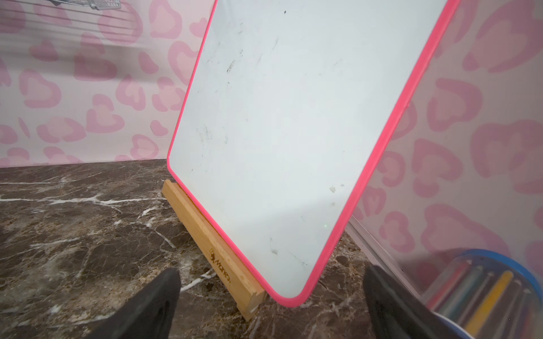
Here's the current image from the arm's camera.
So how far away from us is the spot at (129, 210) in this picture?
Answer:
29.2 centimetres
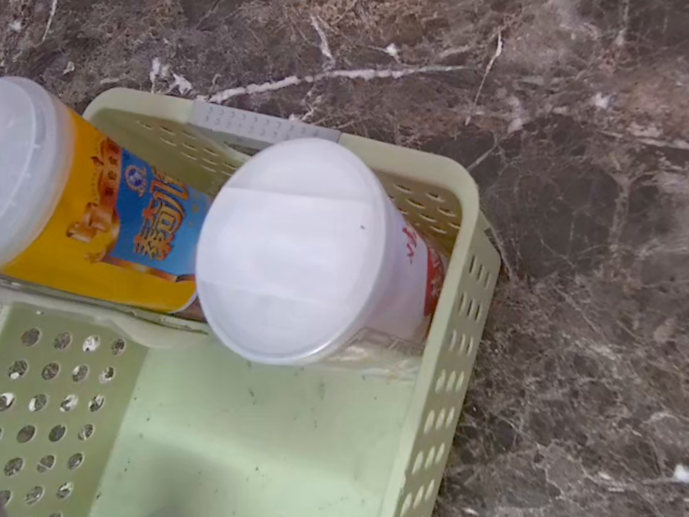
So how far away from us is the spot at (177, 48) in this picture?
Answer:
40.3 centimetres
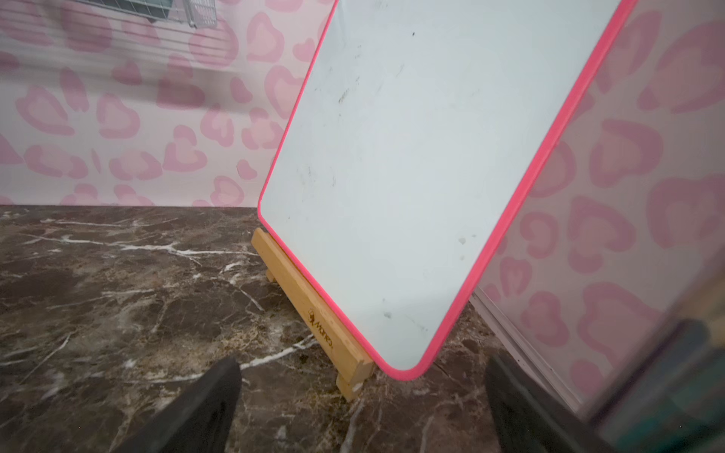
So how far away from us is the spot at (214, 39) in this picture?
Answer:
38.6 centimetres
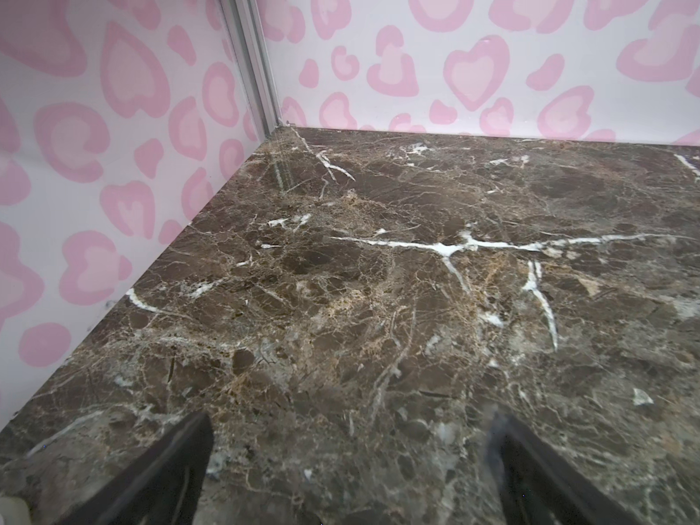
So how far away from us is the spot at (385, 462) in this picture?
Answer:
15.8 centimetres
